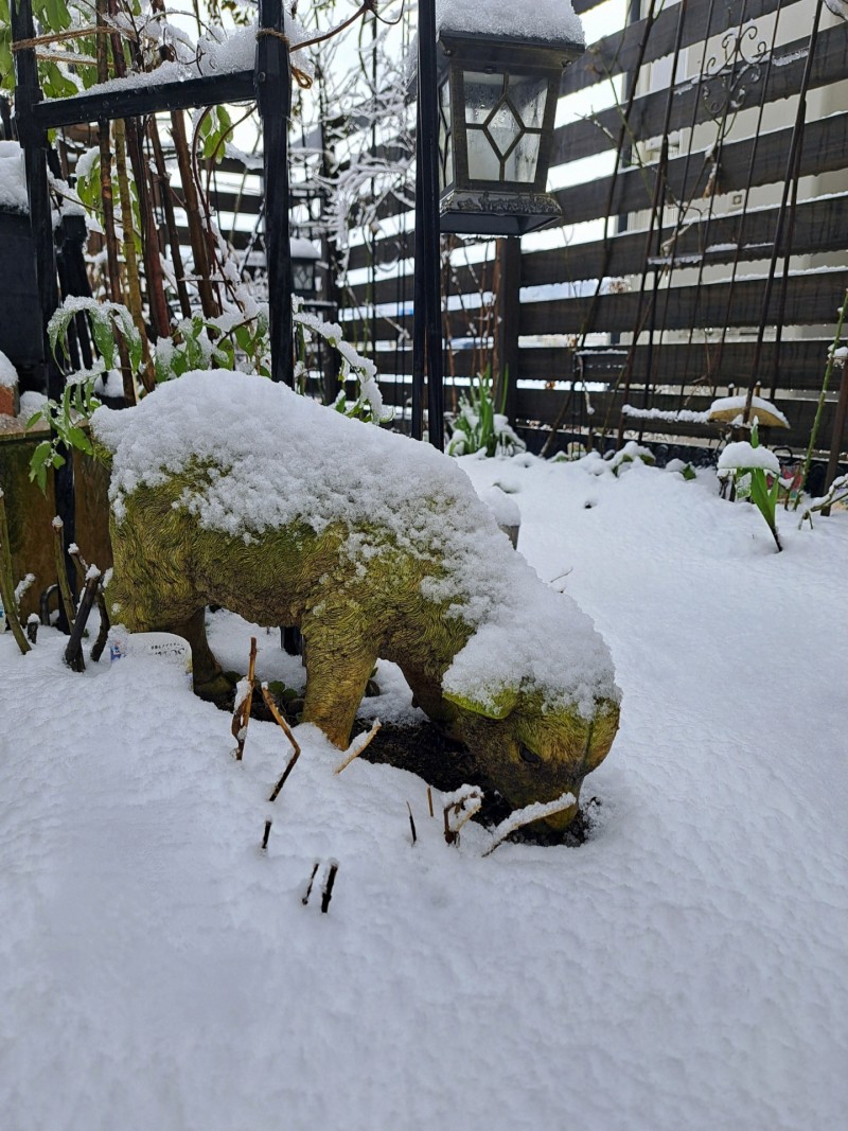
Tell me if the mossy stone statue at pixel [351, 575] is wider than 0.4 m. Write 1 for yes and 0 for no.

0

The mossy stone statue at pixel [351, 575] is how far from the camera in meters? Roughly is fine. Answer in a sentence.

The mossy stone statue at pixel [351, 575] lies at roughly 0.62 m from the camera.

